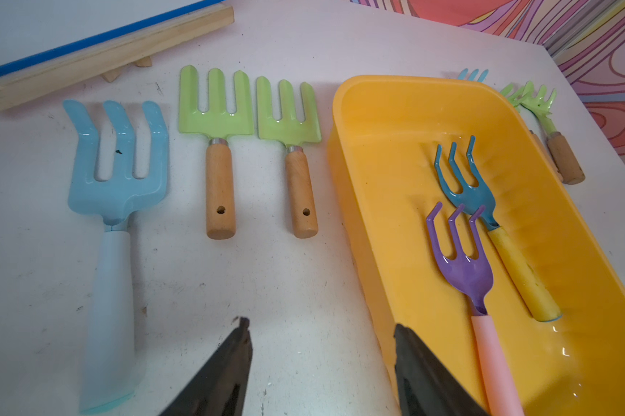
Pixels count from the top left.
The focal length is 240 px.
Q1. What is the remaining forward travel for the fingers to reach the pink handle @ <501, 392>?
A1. approximately 2.3 inches

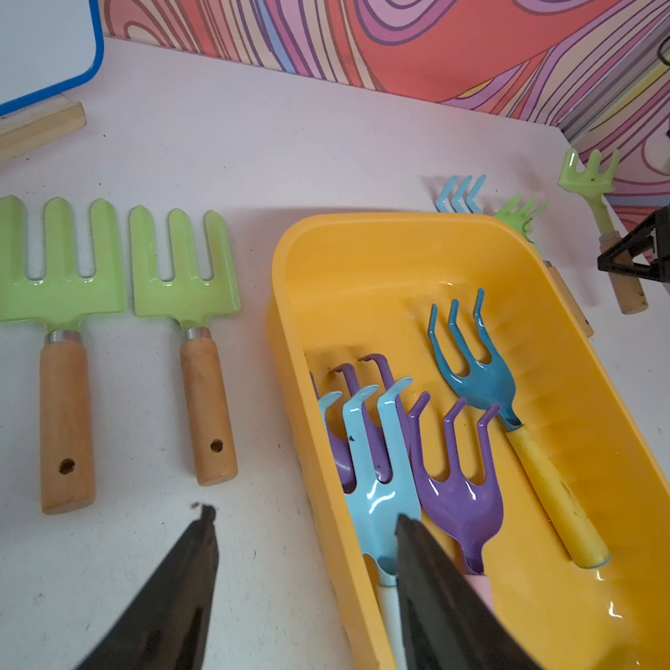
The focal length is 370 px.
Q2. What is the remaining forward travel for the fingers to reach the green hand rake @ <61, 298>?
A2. approximately 5.7 inches

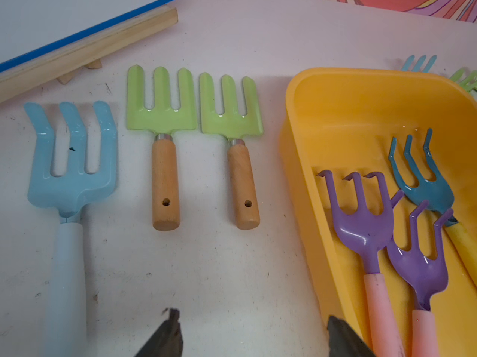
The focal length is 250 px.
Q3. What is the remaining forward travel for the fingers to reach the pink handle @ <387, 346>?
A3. approximately 2.6 inches

